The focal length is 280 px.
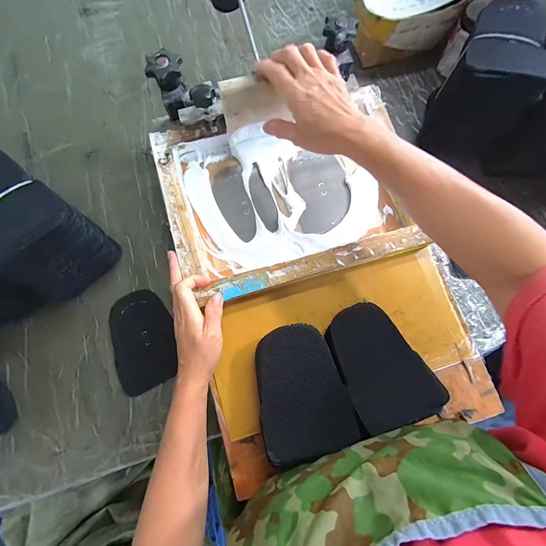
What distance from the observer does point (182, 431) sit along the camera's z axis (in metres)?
0.31

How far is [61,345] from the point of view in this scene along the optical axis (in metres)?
0.41

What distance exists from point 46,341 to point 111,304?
10.7 cm

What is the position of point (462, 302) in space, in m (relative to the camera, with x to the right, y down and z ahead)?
(0.296, 0.046, 0.434)

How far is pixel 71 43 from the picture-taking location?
0.54 meters

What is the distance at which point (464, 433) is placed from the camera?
0.22m

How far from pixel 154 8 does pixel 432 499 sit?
0.86m

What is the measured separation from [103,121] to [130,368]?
442 millimetres

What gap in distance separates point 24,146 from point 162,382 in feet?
1.56

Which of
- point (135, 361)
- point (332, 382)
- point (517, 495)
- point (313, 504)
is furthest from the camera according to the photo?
point (135, 361)

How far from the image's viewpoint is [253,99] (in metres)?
0.36

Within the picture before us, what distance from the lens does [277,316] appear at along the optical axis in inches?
15.37

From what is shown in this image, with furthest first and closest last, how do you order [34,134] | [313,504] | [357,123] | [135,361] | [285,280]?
[34,134] → [135,361] → [285,280] → [357,123] → [313,504]

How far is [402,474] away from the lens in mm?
196

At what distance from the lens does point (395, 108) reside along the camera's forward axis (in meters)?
0.52

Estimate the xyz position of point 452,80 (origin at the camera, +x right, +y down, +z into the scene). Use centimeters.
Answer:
(27.3, -29.1, 42.0)

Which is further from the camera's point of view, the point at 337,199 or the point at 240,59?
the point at 240,59

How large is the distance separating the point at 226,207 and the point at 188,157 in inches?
3.99

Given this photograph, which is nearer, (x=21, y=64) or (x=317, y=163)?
(x=317, y=163)

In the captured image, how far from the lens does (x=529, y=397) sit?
0.730 feet

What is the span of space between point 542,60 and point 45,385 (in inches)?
32.28

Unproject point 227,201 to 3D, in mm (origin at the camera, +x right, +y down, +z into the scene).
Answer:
(-68, -109, 420)

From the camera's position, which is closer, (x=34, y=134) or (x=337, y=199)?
(x=337, y=199)
